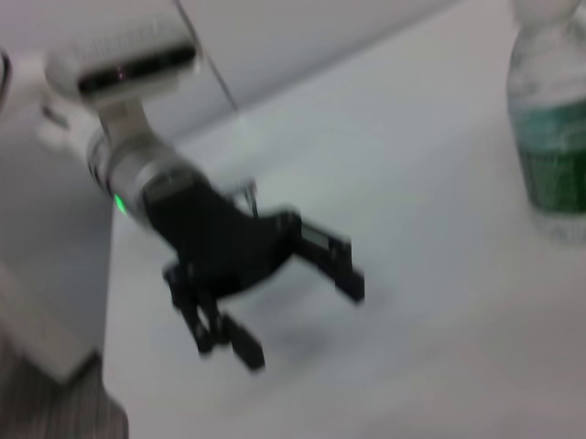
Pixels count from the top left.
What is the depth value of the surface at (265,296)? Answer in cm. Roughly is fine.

48 cm.

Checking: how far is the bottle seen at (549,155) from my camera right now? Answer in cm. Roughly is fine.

33 cm.

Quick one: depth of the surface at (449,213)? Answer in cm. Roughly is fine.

46 cm.

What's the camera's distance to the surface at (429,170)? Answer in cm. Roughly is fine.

52 cm.

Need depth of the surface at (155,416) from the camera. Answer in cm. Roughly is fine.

42 cm.

